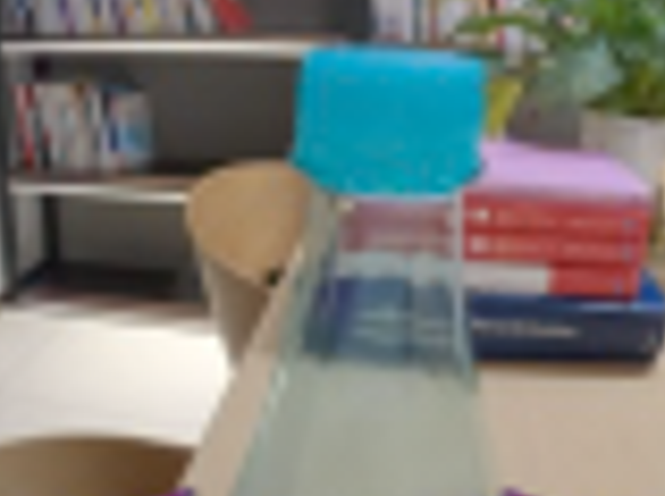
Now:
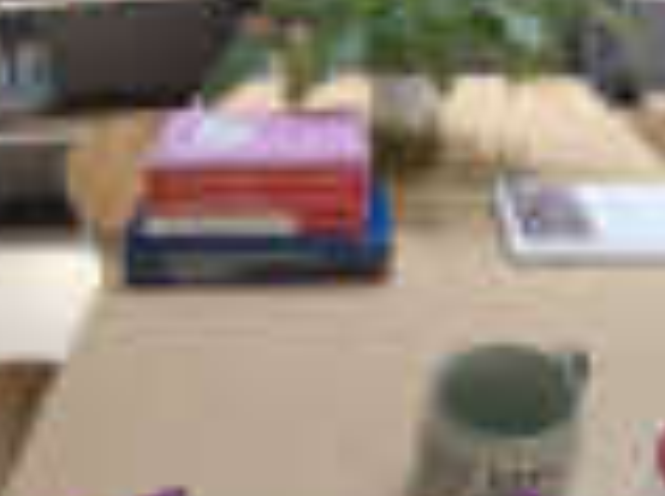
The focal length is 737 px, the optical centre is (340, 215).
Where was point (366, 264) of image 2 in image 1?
[634, 344]
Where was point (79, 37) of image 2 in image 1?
[186, 95]
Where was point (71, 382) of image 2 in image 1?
[215, 483]
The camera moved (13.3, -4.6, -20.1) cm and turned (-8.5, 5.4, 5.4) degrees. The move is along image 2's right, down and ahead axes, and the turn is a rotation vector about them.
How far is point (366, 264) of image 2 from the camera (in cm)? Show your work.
Match in image 1: (634, 344)
Lens distortion: too large to triangulate
Estimated depth: about 69.2 cm
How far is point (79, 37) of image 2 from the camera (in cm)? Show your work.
Match in image 1: (186, 95)
Lens distortion: too large to triangulate
Estimated depth: about 232.0 cm
